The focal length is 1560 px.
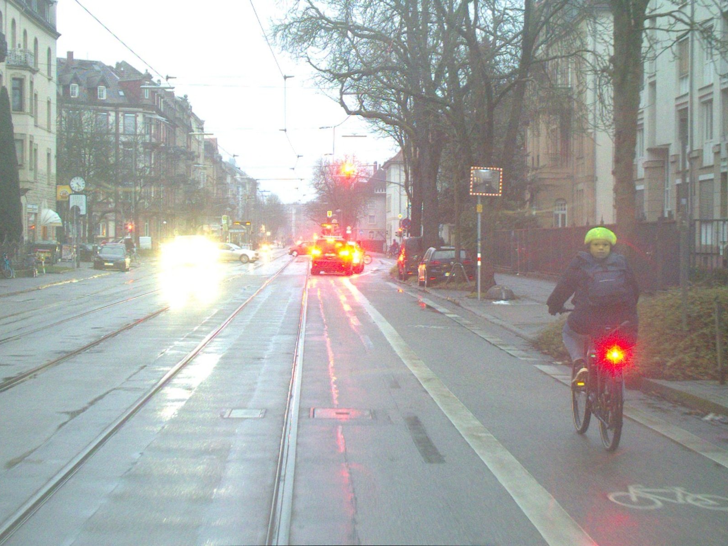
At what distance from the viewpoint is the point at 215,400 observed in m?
15.0

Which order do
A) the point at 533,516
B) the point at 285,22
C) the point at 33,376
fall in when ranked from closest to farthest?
1. the point at 533,516
2. the point at 33,376
3. the point at 285,22

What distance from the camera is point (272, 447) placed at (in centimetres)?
1178

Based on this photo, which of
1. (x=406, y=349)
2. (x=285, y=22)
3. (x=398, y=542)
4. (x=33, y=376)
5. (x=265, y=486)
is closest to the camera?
(x=398, y=542)

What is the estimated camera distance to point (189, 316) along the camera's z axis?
3061cm

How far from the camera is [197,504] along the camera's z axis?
9104 mm

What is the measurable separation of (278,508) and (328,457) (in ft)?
7.09

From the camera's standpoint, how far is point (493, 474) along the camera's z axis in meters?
10.6

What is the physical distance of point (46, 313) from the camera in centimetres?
3262

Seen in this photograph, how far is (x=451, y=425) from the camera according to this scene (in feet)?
44.1

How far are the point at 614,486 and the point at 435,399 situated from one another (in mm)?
5285

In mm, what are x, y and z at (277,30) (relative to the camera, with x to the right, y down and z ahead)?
(-3233, -8977, 58131)

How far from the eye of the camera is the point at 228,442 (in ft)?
39.2

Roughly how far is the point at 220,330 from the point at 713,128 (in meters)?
37.0

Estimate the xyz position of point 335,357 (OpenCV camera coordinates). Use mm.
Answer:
(-370, 1099, 20311)

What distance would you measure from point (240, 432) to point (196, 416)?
1.02 metres

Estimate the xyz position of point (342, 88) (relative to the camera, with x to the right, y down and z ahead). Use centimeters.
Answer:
(-87, -763, 6473)

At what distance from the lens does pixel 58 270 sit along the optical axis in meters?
68.2

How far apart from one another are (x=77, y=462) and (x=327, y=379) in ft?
22.5

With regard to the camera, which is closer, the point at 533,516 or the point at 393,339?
the point at 533,516

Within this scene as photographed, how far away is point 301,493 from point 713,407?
6.48m

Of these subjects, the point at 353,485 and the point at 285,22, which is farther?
the point at 285,22

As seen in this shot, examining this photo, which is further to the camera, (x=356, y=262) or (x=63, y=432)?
(x=356, y=262)
